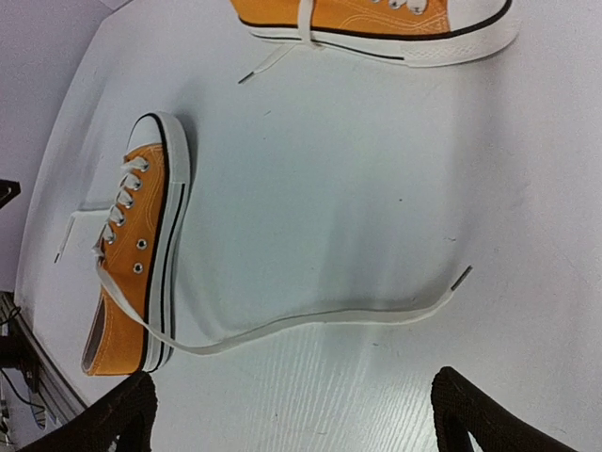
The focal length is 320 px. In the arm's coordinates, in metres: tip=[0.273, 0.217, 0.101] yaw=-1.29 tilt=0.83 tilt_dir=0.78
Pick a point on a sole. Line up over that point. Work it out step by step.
Sole: pixel (480, 41)
Spot straight below the gripper: (378, 347)
Error right in the image ≈ 0.093 m
Error up in the image ≈ 0.178 m
Image right, in the arm's axes = (cos(yaw), sin(yaw)) = (cos(-1.29), sin(-1.29)) = (0.277, -0.961)
Image up, in the arm's axes = (-sin(yaw), cos(yaw)) = (0.961, 0.277)
Move = error right · image right + error up · image up = 0.093 · (0.277, -0.961) + 0.178 · (0.961, 0.277) = (0.197, -0.040) m
Goal = tip + move = (0.273, 0.217) + (0.197, -0.040) = (0.470, 0.177) m
Length of the move = √(0.197² + (-0.040)²) = 0.201 m
Already lined up (within 0.02 m)? 0.201 ≥ 0.02, so no
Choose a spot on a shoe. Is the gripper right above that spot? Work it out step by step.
Shoe: pixel (134, 249)
Spot straight below the gripper: (378, 347)
Error right in the image ≈ -0.181 m
Error up in the image ≈ 0.069 m
Image right, in the arm's axes = (cos(yaw), sin(yaw)) = (cos(-1.29), sin(-1.29)) = (0.277, -0.961)
Image up, in the arm's axes = (-sin(yaw), cos(yaw)) = (0.961, 0.277)
Move = error right · image right + error up · image up = -0.181 · (0.277, -0.961) + 0.069 · (0.961, 0.277) = (0.016, 0.193) m
Goal = tip + move = (0.273, 0.217) + (0.016, 0.193) = (0.289, 0.410) m
Length of the move = √(0.016² + 0.193²) = 0.194 m
Lined up (within 0.02 m)? 0.194 ≥ 0.02, so no
